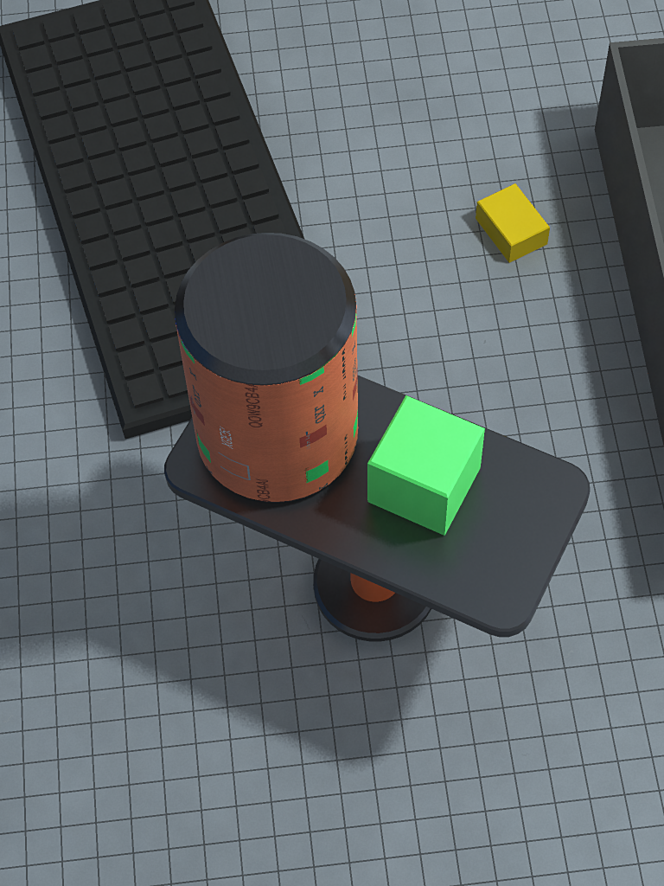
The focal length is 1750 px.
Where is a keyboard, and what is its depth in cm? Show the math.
Position in the image: (142, 173)
Opposite edges: (60, 234), (274, 165)
Size in pixels = √((274 − 60)² + (234 − 165)²) = 225 px
Physical size ≈ 12.9 cm
Distance = focal length × physical size / size in pixels = 1750 × 12.9 / 225 = 100.3 cm
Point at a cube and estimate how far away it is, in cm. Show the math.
Position in the image: (424, 465)
Opposite edges: (401, 515), (447, 412)
Size in pixels = √((447 − 401)² + (515 − 412)²) = 113 px
Physical size ≈ 5.1 cm
Distance = focal length × physical size / size in pixels = 1750 × 5.1 / 113 = 79.0 cm
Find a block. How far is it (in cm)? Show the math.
Position in the image: (512, 222)
Opposite edges: (491, 194), (533, 250)
Size in pixels = √((533 − 491)² + (250 − 194)²) = 70 px
Physical size ≈ 4.0 cm
Distance = focal length × physical size / size in pixels = 1750 × 4.0 / 70 = 100.0 cm
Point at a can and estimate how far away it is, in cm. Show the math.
Position in the image: (271, 364)
Opposite edges: (183, 368), (356, 366)
Size in pixels = √((356 − 183)² + (368 − 366)²) = 173 px
Physical size ≈ 7.2 cm
Distance = focal length × physical size / size in pixels = 1750 × 7.2 / 173 = 72.8 cm
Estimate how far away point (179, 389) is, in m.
0.935
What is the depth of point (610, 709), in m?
0.860
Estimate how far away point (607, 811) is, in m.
0.835
